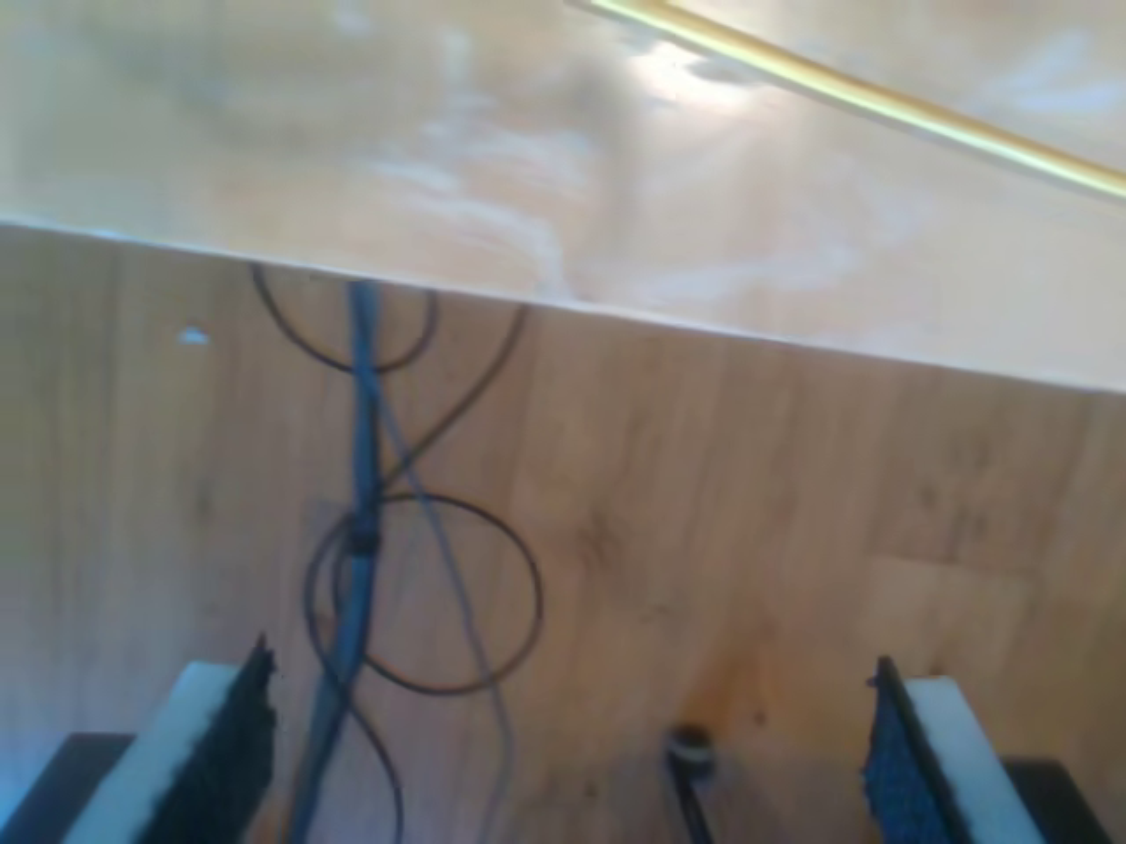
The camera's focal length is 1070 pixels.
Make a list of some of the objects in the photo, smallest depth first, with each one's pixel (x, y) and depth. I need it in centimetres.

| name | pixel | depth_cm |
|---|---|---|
| gold metal rod | [690, 29] | 27.5 |
| black cable | [419, 347] | 103.8 |
| black cable | [446, 422] | 106.6 |
| black cable | [335, 535] | 109.3 |
| blue cable | [345, 656] | 114.2 |
| black cable | [532, 637] | 115.8 |

